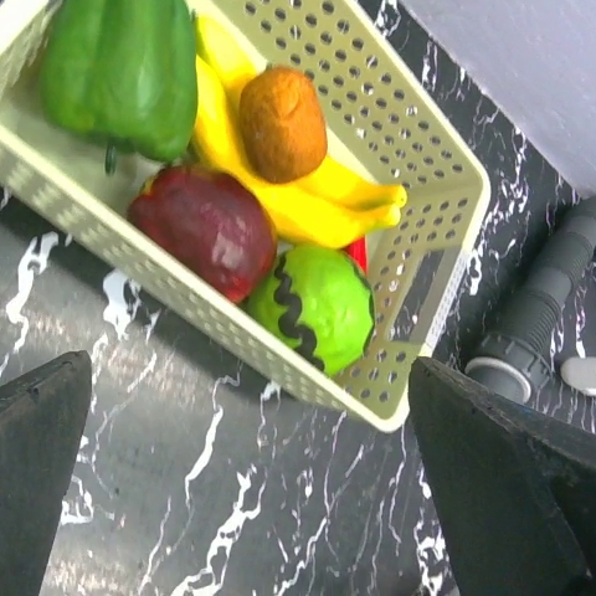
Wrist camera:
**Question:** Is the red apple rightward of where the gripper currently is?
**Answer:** no

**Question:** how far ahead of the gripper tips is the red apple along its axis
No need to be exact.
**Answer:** 133mm

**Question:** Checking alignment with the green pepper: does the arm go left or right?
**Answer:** left

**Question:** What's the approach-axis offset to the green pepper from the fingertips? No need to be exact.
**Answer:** 155mm

